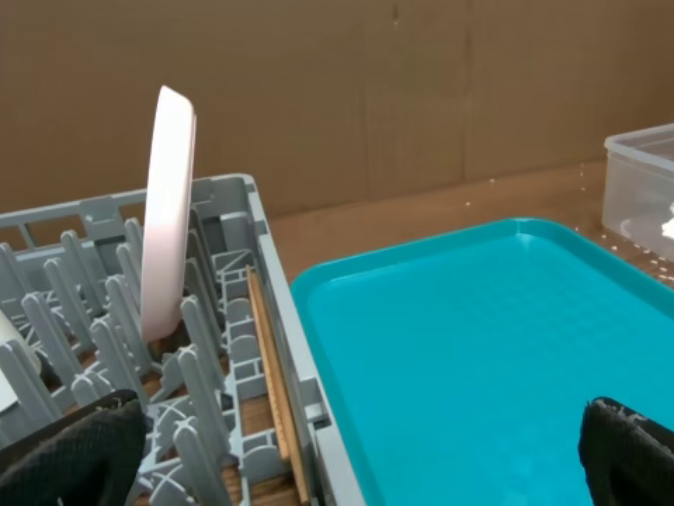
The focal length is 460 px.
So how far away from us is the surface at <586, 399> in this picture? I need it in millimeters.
Close to 298 millimeters.
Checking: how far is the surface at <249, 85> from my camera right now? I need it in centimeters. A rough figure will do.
54 centimeters from the camera.
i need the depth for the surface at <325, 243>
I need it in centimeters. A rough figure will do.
Somewhere near 54 centimeters.
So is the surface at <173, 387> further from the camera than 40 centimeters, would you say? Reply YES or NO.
NO
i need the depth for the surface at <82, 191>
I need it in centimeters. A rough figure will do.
Maybe 56 centimeters.
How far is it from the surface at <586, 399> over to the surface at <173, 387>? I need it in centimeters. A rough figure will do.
Close to 29 centimeters.
